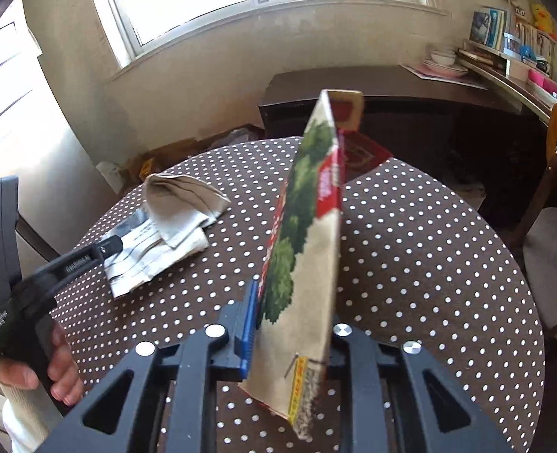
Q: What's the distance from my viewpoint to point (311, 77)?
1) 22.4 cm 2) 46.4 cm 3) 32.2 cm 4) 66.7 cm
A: 4)
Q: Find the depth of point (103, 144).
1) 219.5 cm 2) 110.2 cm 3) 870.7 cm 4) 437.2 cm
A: 2)
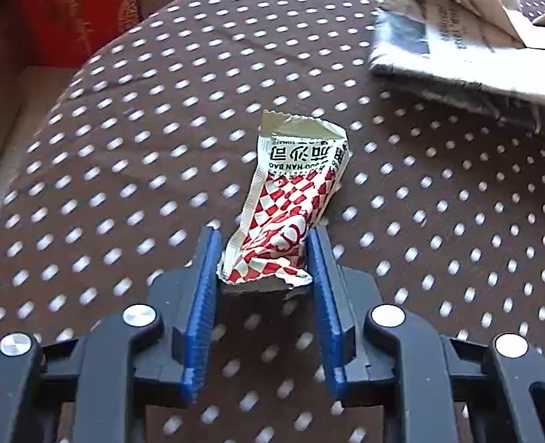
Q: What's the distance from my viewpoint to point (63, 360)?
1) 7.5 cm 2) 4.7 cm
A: 1)
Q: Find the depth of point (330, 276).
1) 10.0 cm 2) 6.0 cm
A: 1)
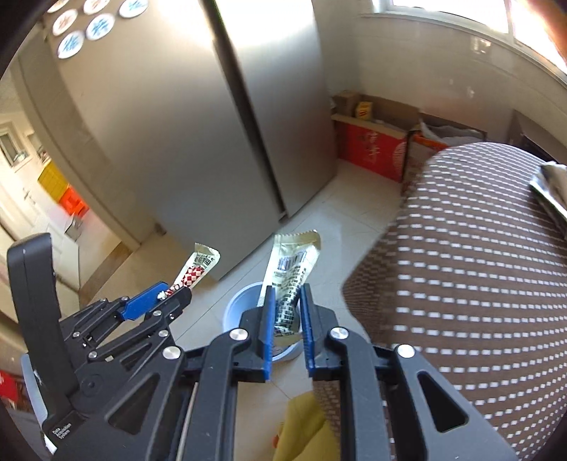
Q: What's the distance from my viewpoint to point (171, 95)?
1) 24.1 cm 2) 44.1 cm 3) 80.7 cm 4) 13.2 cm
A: 2)
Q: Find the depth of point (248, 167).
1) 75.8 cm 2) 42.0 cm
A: 1)
